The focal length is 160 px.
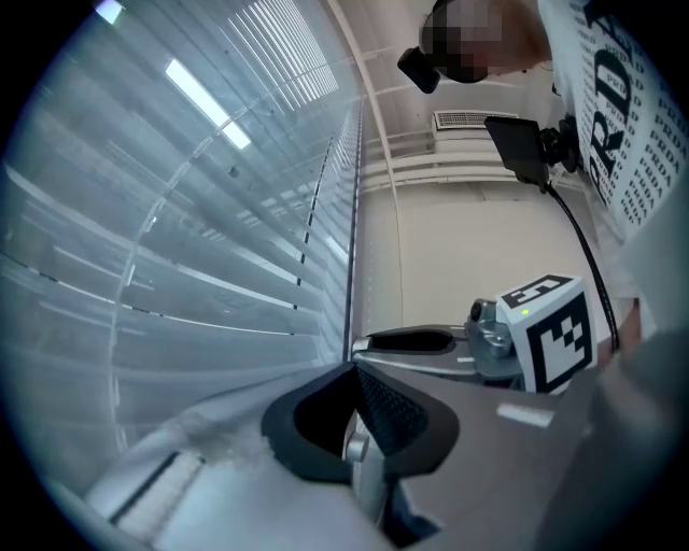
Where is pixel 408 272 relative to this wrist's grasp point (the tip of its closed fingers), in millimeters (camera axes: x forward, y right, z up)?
(1516, 636, 78)

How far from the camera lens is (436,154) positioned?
4.364ft

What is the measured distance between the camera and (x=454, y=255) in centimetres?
151.4

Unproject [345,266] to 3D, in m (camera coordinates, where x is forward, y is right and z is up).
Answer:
(0.161, -0.001, 0.009)

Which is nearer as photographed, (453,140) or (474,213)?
(453,140)

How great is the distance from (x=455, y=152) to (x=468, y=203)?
2.172ft

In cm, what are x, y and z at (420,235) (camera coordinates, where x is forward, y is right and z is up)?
(173.3, 84.2, 45.7)

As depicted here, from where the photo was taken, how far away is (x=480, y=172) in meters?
1.314

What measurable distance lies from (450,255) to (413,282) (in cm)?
49.7

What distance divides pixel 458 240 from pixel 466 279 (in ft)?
1.480

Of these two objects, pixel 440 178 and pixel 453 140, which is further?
pixel 440 178

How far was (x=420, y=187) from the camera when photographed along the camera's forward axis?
197.5cm

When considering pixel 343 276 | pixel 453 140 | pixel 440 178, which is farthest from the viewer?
pixel 440 178

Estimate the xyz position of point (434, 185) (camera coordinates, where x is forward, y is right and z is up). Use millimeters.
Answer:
(1913, 1208, 1235)

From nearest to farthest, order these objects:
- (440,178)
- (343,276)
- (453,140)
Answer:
(343,276)
(453,140)
(440,178)

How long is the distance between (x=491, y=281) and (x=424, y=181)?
1.304 meters

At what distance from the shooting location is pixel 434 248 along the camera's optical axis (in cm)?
162.2

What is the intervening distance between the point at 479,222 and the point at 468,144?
87.0 cm

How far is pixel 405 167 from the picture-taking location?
155.8 cm

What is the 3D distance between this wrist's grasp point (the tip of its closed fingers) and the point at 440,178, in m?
2.126

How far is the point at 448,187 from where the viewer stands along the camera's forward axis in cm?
182.8

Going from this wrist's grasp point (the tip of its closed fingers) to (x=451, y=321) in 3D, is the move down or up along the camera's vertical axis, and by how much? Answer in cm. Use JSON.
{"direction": "down", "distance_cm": 37.3}

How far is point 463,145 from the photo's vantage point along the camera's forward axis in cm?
121.1

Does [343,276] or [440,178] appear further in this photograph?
[440,178]

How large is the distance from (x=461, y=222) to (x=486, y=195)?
2.094ft

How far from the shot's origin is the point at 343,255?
164mm
